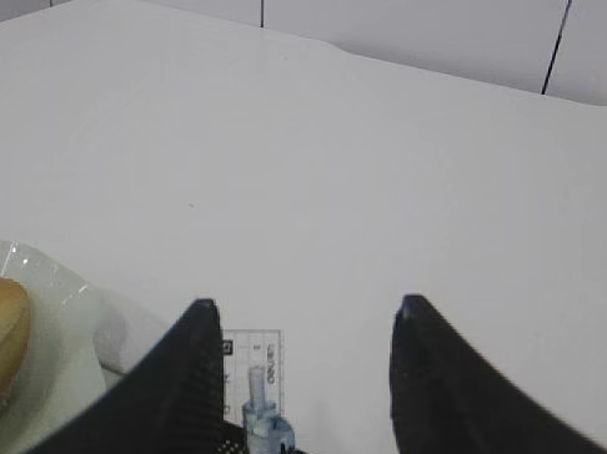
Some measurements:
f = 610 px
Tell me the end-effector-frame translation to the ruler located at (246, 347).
Shift 1.8 centimeters to the left, 6.0 centimeters down and 6.4 centimeters forward.
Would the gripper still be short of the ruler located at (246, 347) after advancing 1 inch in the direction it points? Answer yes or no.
yes
